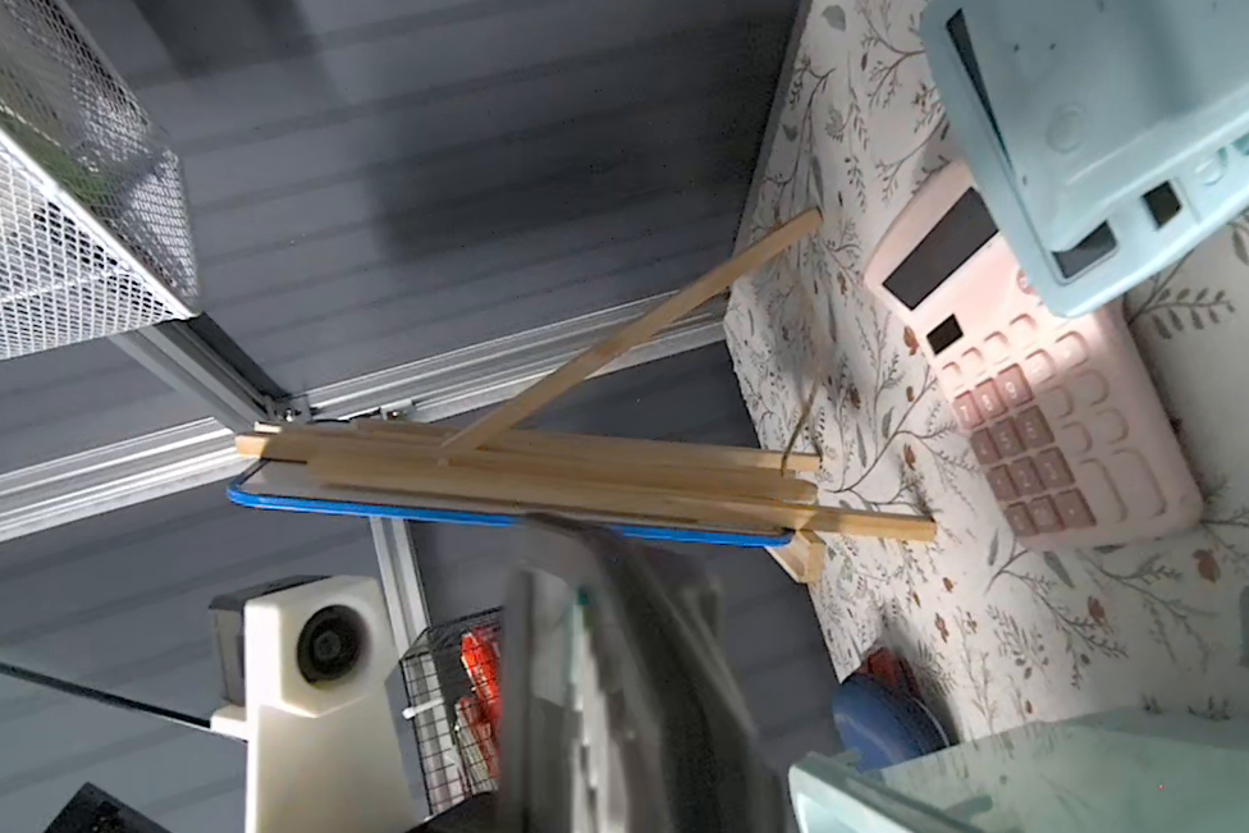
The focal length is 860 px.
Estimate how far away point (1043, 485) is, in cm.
35.3
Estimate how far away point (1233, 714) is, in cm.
30.6
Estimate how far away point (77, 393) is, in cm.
68.8
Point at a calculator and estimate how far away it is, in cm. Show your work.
Position in the image: (1048, 384)
Opposite edges: (926, 185), (1134, 540)
Size in the image = √((1134 - 926)² + (540 - 185)²) = 411 px
Physical size ≈ 14.5 cm
Depth = focal length · physical size / size in the image = 860 · 14.5 / 411 = 30.3 cm
